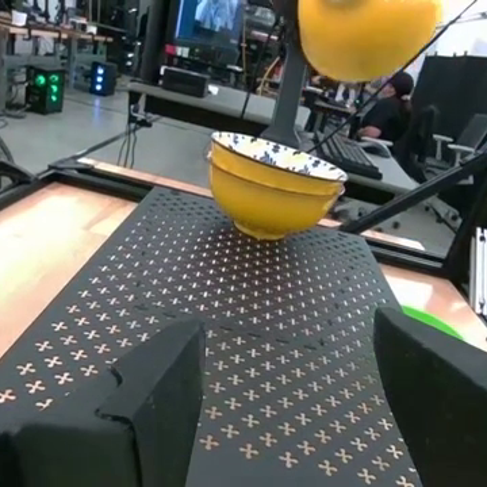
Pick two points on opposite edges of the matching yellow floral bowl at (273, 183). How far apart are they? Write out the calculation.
Real size ~ 10.4 cm
Edges: (209, 173), (329, 209)
Size in pixels = sqrt((329 - 209)**2 + (209 - 173)**2) = 125 px
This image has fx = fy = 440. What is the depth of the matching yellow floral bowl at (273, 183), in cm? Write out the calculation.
Distance = focal length * real size / size in pixels = 440 * 10.4 / 125 = 36.6 cm
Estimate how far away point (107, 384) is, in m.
0.070
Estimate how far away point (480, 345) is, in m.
0.601
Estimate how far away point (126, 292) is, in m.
0.259
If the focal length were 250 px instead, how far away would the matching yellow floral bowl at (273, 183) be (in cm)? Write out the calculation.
Distance = focal length * real size / size in pixels = 250 * 10.4 / 125 = 20.8 cm
